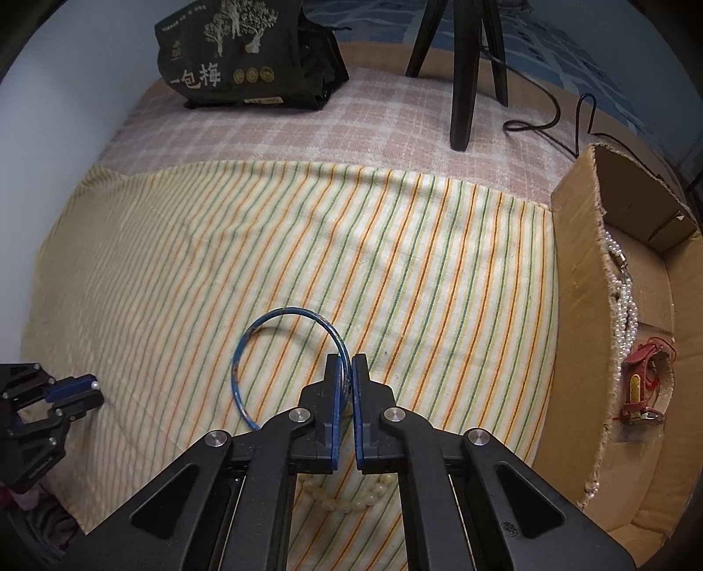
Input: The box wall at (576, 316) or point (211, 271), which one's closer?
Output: the box wall at (576, 316)
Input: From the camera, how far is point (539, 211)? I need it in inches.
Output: roughly 5.7 in
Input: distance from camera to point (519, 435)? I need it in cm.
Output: roughly 10.8 cm
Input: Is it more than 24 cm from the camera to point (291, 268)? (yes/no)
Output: no
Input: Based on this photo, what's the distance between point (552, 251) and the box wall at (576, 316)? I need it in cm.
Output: roughly 5.7 cm
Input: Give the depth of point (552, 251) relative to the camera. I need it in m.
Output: roughly 0.136 m
